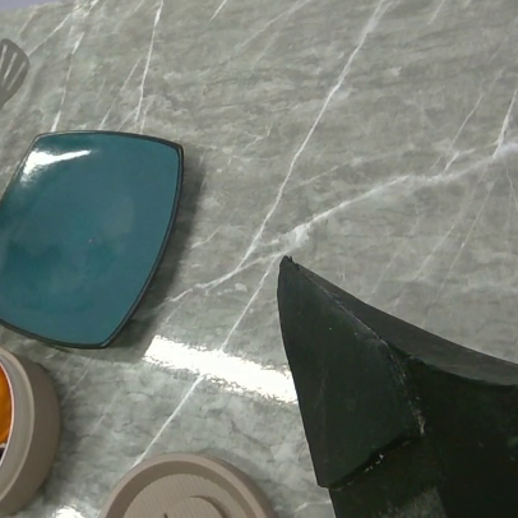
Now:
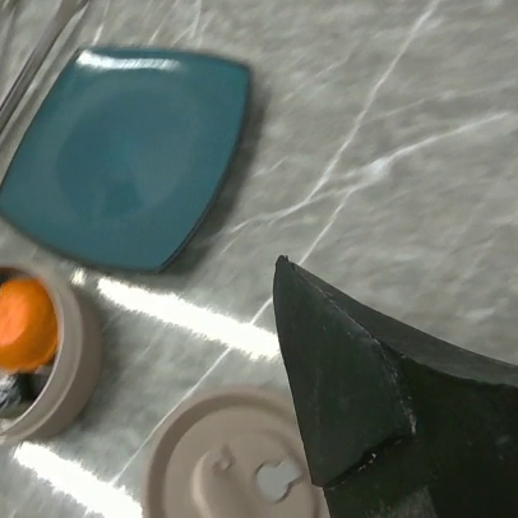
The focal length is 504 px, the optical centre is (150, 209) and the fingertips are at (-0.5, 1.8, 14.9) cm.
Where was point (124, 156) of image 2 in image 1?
[75, 236]
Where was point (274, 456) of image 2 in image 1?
out of view
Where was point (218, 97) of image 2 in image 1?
[156, 175]
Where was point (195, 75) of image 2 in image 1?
[136, 156]
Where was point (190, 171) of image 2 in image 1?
[132, 247]
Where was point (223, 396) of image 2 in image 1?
[168, 462]
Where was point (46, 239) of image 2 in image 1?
[8, 320]
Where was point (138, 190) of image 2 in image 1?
[86, 268]
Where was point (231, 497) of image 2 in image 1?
out of view
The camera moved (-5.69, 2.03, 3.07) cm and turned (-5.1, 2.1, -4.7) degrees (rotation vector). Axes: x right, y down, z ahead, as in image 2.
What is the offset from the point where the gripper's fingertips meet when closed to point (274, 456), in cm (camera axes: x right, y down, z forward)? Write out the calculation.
In image 1: out of view, so can't triangulate
Estimated depth ≈ 26.4 cm
Right of the camera ≈ 6.6 cm
Down from the camera ≈ 13.1 cm
From the fingertips = (right, down, depth) − fingertips = (6.6, 13.1, 26.4) − (-0.5, 1.8, 14.9) = (7.1, 11.3, 11.5) cm
Between the fingers? no
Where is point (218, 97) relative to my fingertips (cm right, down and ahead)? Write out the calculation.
In image 1: (156, 175)
Lens distortion: small
Without the rotation = (156, 175) rotated by (5.1, -2.1, 4.7) degrees = (142, 129)
Parallax in x = 142 − 218 = -76 px
Pixels from centre = 142 − 150 = -8 px
Depth = (focal length × move right − pixels from centre × move ahead) ÷ parallax = (504 × (-5.69) − (-8) × 3.07) ÷ (-76) = (-2867.76 − (-24.56)) ÷ (-76) = -2843.2 ÷ (-76) = 37.4 cm
Right of the camera = (x − centre x) × depth ÷ focal length = (218 − 150) × 37.4 ÷ 504 = 5.0 cm
Down from the camera = (y − centre y) × depth ÷ focal length = (97 − 209) × 37.4 ÷ 504 = -8.3 cm
From the fingertips = (right, down, depth) − fingertips = (5.0, -8.3, 37.4) − (-0.5, 1.8, 14.9) = (5.5, -10.1, 22.5) cm
Between the fingers? no
